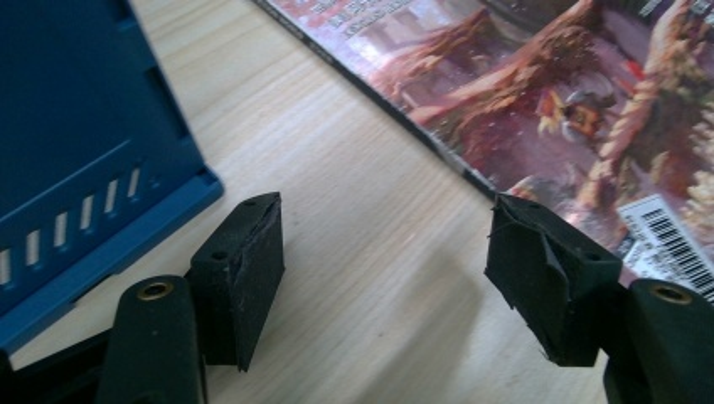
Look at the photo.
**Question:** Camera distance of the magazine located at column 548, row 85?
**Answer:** ~142 mm

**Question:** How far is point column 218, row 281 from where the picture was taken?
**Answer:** ~65 mm

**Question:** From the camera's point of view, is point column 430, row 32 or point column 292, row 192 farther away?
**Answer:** point column 430, row 32

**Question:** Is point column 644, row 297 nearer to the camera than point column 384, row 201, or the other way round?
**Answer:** point column 644, row 297

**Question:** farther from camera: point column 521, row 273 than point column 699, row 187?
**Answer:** no

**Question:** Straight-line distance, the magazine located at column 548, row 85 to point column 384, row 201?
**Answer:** ~83 mm

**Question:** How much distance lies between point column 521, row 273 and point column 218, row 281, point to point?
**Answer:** ~63 mm

